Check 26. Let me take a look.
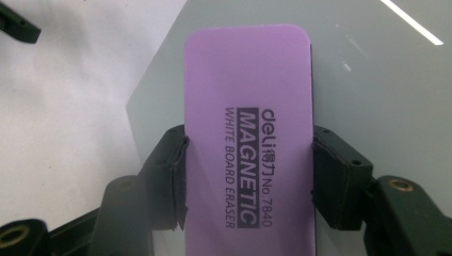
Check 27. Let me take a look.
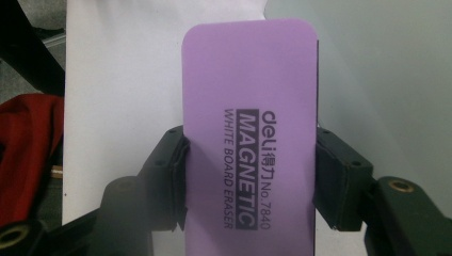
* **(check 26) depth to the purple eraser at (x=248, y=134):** 3.4 in
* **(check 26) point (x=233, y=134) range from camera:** 3.5 in
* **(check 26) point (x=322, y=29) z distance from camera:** 4.5 in
